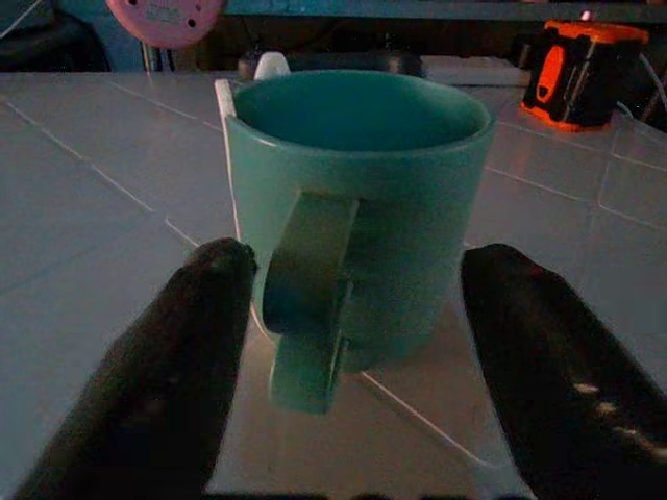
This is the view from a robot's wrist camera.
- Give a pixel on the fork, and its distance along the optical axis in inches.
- There isn't a fork in this view.
